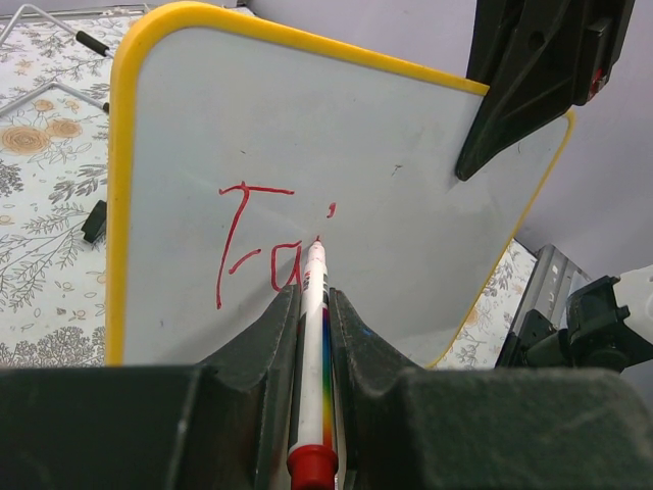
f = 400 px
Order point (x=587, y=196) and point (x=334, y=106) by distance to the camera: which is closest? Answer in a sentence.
Point (x=334, y=106) is closer.
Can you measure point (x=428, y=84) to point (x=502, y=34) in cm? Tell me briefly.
6.2 centimeters
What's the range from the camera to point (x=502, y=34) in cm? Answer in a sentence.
It's about 21.2 centimeters away.
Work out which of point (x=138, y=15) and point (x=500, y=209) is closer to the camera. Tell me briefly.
Should be point (x=500, y=209).
